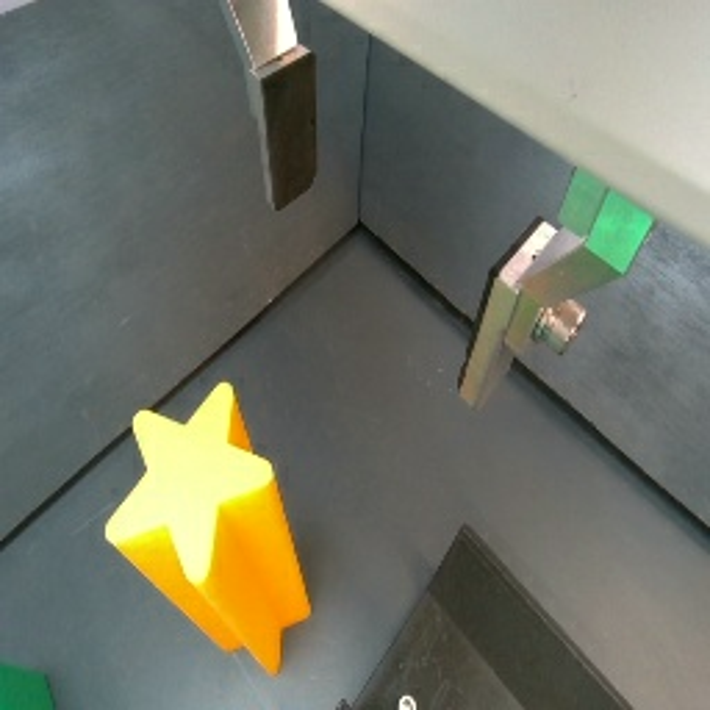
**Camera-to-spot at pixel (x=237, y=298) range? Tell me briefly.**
The depth is 35.2 cm.

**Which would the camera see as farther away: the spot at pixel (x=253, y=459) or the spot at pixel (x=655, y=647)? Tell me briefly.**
The spot at pixel (x=655, y=647) is the more distant one.

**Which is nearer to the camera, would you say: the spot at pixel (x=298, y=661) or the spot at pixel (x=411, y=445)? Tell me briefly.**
Should be the spot at pixel (x=298, y=661).

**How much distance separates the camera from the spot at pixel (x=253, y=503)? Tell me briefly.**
Roughly 14.6 cm.

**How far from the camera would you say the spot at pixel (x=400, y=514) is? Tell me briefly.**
Approximately 29.2 cm.

